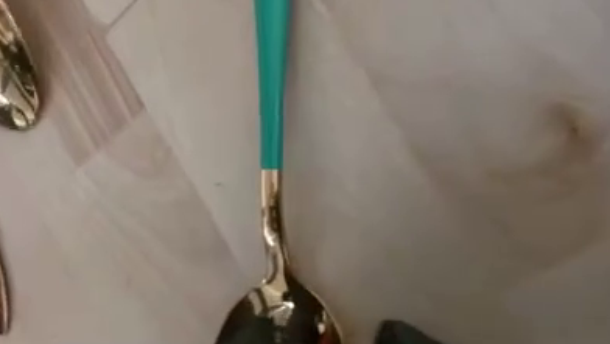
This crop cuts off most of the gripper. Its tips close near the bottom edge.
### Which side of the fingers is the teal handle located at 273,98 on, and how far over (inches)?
0.5 in to the left

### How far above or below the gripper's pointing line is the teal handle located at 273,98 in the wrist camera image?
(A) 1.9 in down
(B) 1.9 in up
B

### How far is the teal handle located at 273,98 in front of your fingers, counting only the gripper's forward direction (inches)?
0.7 in

